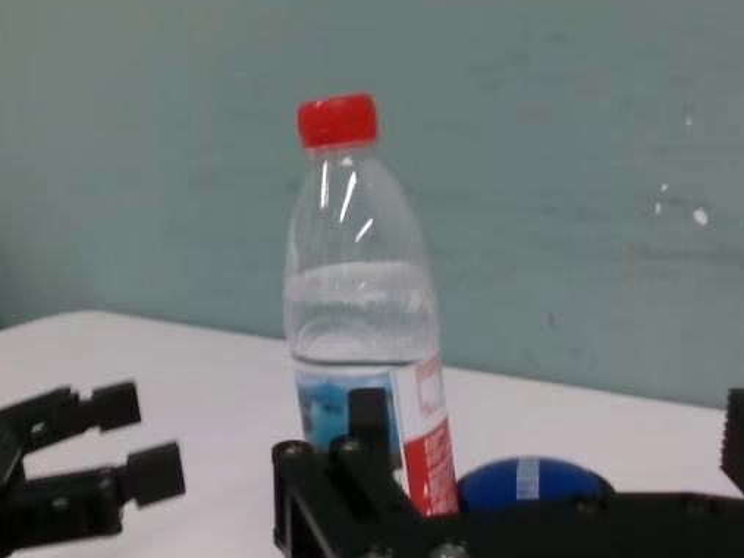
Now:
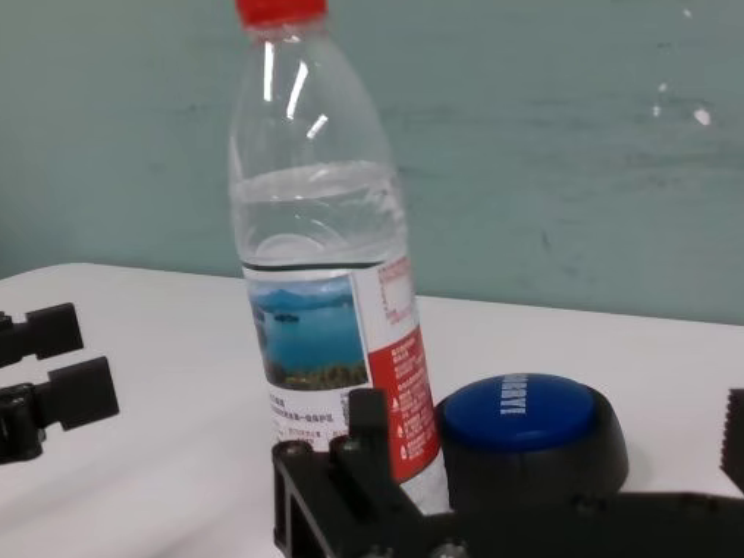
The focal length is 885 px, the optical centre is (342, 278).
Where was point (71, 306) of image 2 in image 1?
[131, 384]
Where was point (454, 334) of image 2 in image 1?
[463, 405]
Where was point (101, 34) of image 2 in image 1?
[133, 99]
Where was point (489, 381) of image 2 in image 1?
[504, 463]
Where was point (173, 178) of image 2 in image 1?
[194, 237]
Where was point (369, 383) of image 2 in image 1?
[402, 470]
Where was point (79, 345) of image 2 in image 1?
[137, 419]
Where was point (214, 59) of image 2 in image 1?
[242, 130]
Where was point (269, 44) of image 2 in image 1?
[326, 163]
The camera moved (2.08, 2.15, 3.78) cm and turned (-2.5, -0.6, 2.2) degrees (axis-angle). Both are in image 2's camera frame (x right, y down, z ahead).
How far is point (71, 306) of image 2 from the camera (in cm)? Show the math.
In image 1: (131, 384)
Lens distortion: small
With the camera's turn undone = (131, 384) rotated by (2.5, 0.6, -2.2) degrees = (145, 353)
Parallax in x = 145 - 71 = 74 px
Pixels from centre = 145 - 342 = -197 px
Depth = (focal length * move right - pixels from centre * move ahead) / parallax = (885 * 2.08 - (-197) * 3.78) / 74 = (1840.8 - (-744.66)) / 74 = 2585.46 / 74 = 34.9 cm
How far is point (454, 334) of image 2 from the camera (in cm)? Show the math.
In image 1: (463, 405)
Lens distortion: small
With the camera's turn undone = (463, 405) rotated by (2.5, 0.6, -2.2) degrees = (476, 361)
Parallax in y = 361 - 334 = 27 px
Pixels from centre = 361 - 278 = 83 px
Depth = (focal length * move down - pixels from centre * move ahead) / parallax = (885 * 2.15 - 83 * 3.78) / 27 = (1902.75 - 313.74) / 27 = 1589.01 / 27 = 58.9 cm
